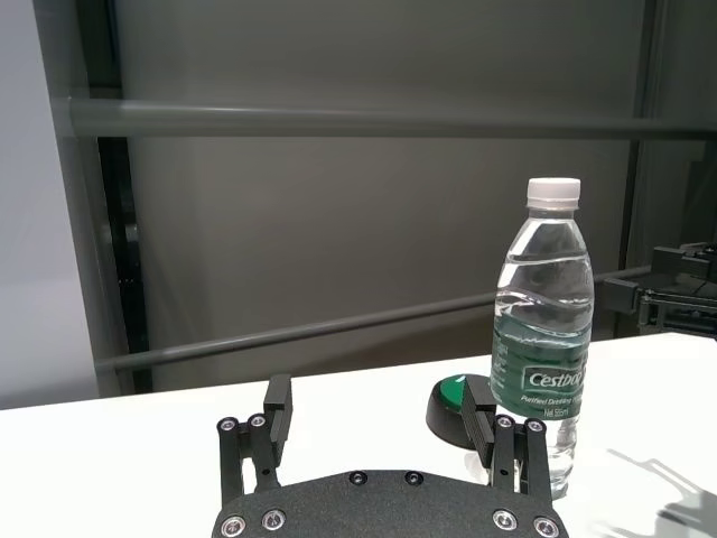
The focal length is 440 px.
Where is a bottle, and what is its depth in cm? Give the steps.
Location: (546, 294)
Endpoints: (495, 332), (588, 340)
Size in the image = √((588 - 495)² + (340 - 332)²) = 93 px
Physical size ≈ 5.8 cm
Distance = focal length × physical size / size in the image = 440 × 5.8 / 93 = 27.4 cm
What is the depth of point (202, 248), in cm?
80.7
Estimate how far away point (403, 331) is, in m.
1.038
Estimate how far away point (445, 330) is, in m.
1.086
